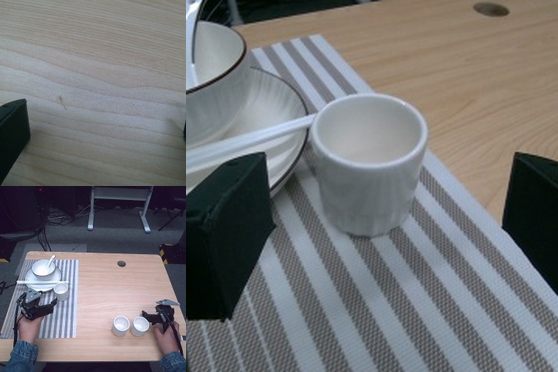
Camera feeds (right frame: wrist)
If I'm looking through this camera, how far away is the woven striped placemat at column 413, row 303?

Approximately 19.1 cm.

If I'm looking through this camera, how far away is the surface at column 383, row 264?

Approximately 20.6 cm.

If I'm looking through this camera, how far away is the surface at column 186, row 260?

Approximately 7.2 cm.

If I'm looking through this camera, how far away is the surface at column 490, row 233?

Approximately 22.4 cm.

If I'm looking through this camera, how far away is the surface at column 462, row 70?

Approximately 35.9 cm.

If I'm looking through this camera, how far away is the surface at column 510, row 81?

Approximately 34.8 cm.

